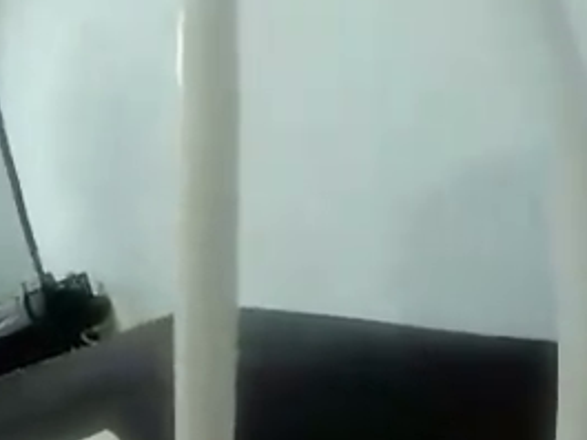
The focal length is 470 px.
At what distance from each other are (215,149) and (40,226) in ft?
8.092

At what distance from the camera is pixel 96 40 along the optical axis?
1027 millimetres

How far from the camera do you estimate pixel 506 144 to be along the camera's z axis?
382mm

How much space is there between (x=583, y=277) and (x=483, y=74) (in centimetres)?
34.1

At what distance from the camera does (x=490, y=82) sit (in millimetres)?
378

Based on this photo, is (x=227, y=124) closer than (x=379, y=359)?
Yes

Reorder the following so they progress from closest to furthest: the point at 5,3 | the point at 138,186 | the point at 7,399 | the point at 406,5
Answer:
the point at 406,5 < the point at 7,399 < the point at 138,186 < the point at 5,3

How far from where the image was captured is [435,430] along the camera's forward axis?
0.268m

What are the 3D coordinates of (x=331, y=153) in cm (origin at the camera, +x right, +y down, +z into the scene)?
(4.6, -7.9, 55.3)

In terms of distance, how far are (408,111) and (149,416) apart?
0.384m

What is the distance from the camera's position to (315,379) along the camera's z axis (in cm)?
39.6

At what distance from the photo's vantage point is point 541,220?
0.370 m

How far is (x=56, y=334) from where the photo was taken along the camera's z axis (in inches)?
51.71

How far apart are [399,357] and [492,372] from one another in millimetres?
99

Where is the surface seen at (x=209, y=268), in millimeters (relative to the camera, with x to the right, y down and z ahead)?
(-14, 8, 76)

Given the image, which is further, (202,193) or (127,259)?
(127,259)

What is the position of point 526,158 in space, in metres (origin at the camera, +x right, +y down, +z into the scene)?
(0.201, -0.064, 0.371)

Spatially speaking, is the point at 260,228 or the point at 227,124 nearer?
the point at 227,124

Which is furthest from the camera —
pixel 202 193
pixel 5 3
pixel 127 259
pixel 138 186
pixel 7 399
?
pixel 5 3

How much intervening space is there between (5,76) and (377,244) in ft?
7.464

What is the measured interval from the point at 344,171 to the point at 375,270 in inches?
4.69

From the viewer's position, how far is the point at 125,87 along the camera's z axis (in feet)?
3.148

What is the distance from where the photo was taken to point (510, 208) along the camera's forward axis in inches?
15.43
